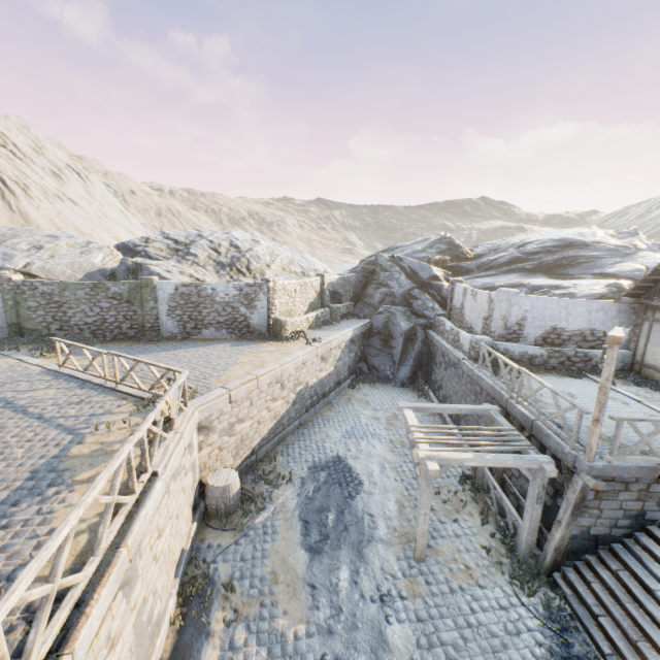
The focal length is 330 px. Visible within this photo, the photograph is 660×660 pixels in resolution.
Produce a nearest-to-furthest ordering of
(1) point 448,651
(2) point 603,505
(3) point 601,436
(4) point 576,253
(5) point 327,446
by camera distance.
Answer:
(1) point 448,651 < (2) point 603,505 < (3) point 601,436 < (5) point 327,446 < (4) point 576,253

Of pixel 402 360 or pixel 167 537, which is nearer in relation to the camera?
pixel 167 537

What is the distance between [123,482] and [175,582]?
9.97ft

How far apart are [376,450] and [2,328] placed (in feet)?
61.8

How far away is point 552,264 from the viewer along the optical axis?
25172 mm

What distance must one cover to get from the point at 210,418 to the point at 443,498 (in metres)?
8.05

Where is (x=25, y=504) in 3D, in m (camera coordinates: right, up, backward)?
(-5.49, -3.15, -5.95)

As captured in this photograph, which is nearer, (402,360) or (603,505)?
(603,505)

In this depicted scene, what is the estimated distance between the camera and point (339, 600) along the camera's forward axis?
7645mm

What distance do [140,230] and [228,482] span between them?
263 ft

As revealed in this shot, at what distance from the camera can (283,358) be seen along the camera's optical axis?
14.2 metres

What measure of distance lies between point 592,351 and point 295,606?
14055mm

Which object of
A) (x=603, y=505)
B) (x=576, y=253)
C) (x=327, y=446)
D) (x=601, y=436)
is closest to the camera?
(x=603, y=505)

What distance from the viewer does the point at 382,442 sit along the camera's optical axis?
14148 millimetres

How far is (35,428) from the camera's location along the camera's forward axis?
8.48 meters

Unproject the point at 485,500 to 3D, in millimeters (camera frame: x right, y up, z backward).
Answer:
(5129, -5641, -10906)

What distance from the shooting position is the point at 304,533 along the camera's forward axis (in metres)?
9.46

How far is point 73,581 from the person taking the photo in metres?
4.19

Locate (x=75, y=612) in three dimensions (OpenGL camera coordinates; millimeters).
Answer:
(-3241, -3596, -4207)

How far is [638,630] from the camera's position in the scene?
666cm

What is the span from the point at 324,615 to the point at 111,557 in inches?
193

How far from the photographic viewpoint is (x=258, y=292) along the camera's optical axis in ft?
57.6

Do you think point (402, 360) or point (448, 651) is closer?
point (448, 651)
